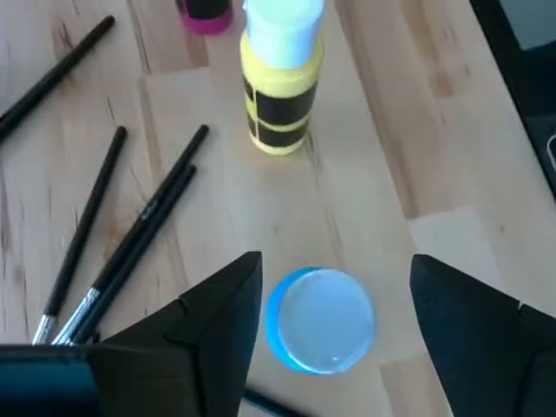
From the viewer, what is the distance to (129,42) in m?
0.23

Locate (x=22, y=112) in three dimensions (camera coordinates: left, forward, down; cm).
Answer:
(14.1, 21.7, -5.3)

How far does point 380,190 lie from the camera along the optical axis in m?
0.21

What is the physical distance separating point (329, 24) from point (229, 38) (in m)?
0.07

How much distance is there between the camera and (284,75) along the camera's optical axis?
145 millimetres

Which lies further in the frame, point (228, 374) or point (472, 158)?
point (472, 158)

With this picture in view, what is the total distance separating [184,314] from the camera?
0.231 ft

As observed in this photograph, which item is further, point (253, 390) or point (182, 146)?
point (182, 146)

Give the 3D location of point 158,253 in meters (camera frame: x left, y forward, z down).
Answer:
(0.062, 0.200, 0.023)

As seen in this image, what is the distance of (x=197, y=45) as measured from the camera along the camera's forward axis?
0.23 metres

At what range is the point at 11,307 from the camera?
192 millimetres

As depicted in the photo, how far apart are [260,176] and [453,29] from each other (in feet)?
0.55

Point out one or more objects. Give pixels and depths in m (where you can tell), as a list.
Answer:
- blue paint pot (320,321)
- brushes (126,257): 0.197 m

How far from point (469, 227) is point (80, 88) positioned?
23.9 centimetres

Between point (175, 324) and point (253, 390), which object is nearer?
point (175, 324)

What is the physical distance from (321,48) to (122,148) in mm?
128

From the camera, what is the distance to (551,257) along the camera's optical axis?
0.20 meters

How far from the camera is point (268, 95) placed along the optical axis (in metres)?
0.16
